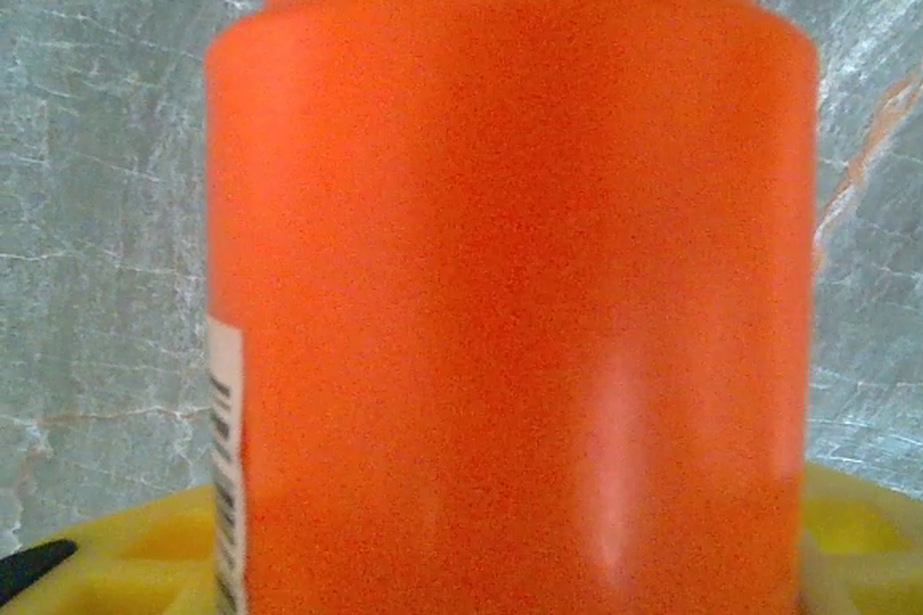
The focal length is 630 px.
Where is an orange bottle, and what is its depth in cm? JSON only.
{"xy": [512, 112], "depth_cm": 4.4}
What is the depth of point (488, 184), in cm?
4.5
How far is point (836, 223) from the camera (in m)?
0.116
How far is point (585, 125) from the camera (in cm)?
4.5
